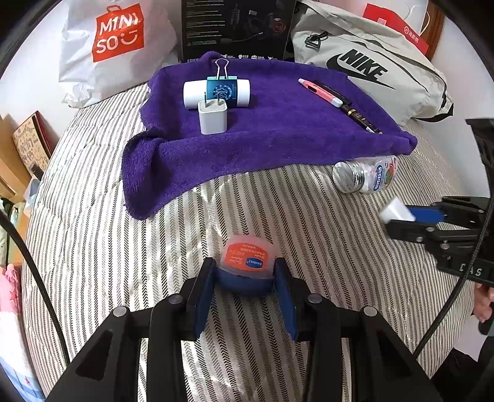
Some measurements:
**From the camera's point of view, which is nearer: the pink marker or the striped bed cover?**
Pretty sure it's the striped bed cover.

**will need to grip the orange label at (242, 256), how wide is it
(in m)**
Maybe 0.016m.

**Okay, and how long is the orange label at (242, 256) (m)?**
0.025m or so.

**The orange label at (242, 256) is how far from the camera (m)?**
Its depth is about 0.112m.

